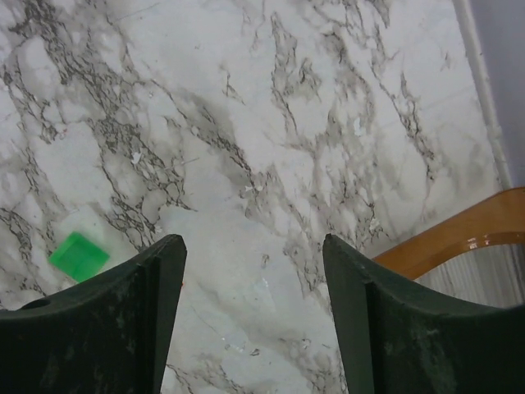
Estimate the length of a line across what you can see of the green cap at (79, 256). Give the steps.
Real span ≈ 2.7 cm
Edges: (67, 274), (91, 241)
Apparent span = sqrt((91 - 67)^2 + (274 - 241)^2) = 41 px
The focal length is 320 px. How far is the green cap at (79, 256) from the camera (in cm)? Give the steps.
Distance from the camera = focal length * real span / apparent span = 320 * 2.7 / 41 = 21.1 cm
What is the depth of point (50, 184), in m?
0.222
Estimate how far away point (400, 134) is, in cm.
28.6
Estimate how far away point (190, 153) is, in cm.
24.3
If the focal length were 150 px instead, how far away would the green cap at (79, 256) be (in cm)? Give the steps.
Distance from the camera = focal length * real span / apparent span = 150 * 2.7 / 41 = 9.9 cm
